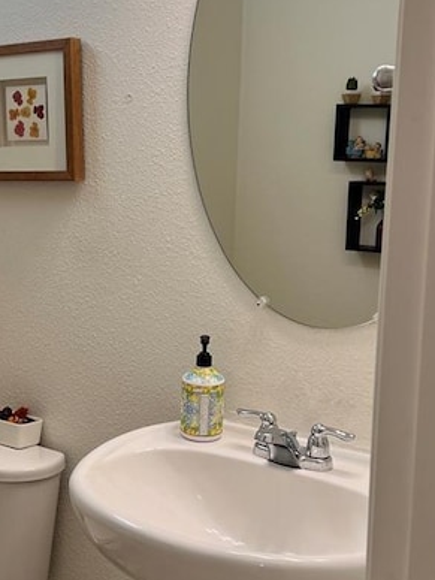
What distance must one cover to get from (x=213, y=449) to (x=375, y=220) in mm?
496

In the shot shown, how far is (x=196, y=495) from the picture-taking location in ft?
5.26

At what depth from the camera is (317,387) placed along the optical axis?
1.63m

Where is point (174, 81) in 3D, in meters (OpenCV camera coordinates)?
(-0.08, -0.40, 1.72)

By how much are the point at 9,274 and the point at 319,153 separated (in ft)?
2.62

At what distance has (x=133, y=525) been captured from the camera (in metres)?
1.28

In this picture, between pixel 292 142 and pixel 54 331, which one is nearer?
pixel 292 142

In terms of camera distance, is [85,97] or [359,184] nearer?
[359,184]

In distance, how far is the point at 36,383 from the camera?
2005mm

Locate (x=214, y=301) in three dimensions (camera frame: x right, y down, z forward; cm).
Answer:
(-1, 2, 172)

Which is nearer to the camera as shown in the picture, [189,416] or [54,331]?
[189,416]

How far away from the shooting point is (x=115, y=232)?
1833mm

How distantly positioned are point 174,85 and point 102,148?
0.70 ft

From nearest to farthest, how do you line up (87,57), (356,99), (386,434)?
(386,434), (356,99), (87,57)

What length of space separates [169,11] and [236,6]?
0.47 ft

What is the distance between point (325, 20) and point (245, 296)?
0.52 metres

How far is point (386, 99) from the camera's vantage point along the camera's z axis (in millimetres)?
1505

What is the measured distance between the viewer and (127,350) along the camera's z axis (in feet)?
6.08

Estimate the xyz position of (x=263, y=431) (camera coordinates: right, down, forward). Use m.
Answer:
(0.08, 0.25, 1.60)

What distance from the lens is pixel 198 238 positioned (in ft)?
5.68

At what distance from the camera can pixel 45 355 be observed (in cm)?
198

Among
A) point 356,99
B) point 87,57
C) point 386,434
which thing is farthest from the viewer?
point 87,57

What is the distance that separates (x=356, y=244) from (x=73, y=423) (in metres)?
0.78
